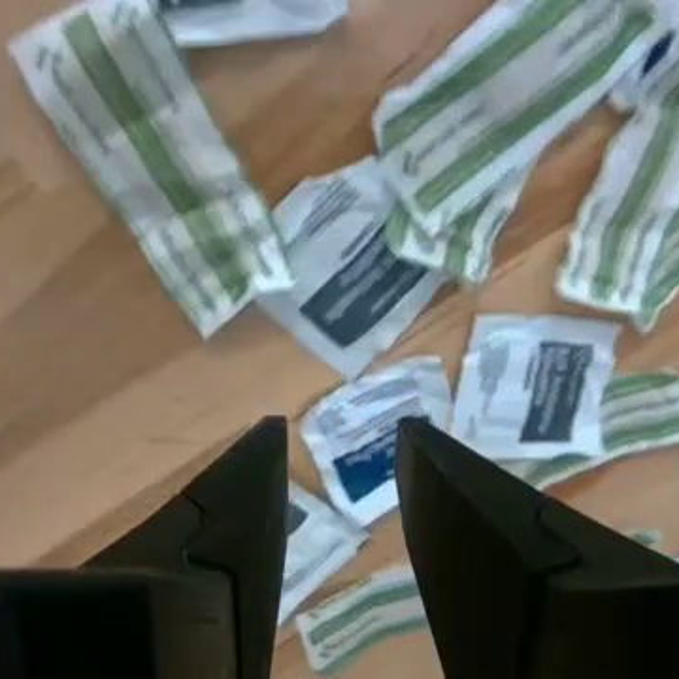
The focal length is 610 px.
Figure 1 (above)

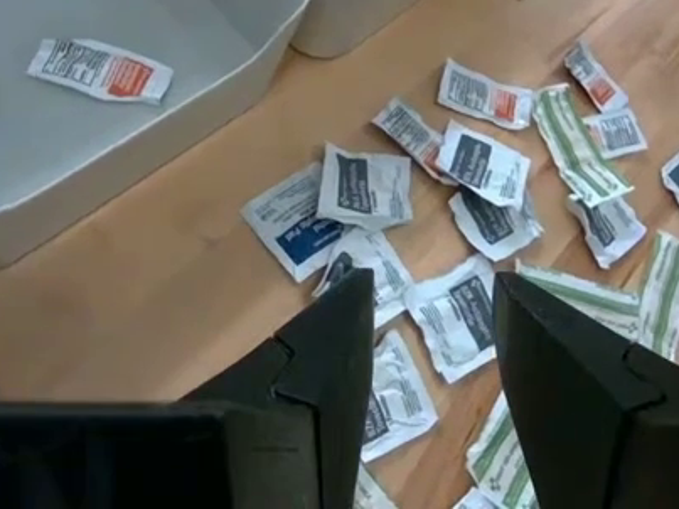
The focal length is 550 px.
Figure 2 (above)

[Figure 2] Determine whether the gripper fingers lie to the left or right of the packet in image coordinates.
right

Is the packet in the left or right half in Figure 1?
left

